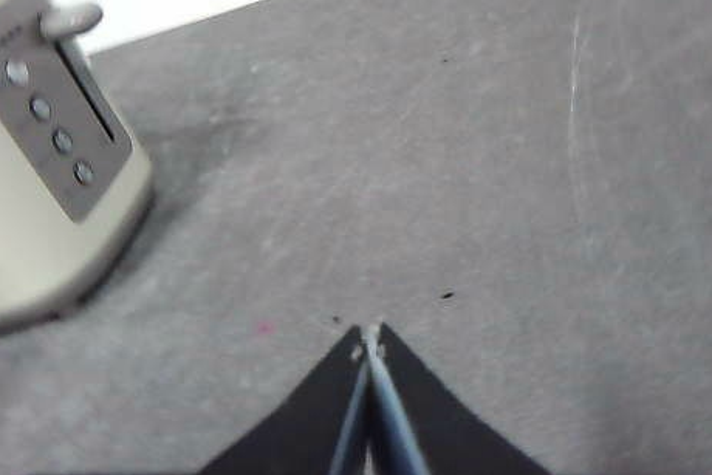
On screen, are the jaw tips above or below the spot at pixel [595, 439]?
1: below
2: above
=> 2
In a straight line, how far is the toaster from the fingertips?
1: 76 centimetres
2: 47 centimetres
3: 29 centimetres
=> 3
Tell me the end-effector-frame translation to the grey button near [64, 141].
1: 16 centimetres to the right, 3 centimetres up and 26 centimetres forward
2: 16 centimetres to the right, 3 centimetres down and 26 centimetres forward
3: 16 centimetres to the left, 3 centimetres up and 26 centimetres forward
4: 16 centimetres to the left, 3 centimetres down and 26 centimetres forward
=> 4
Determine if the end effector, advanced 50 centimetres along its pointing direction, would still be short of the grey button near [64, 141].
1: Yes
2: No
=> 2
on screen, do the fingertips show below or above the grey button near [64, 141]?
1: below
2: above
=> 1
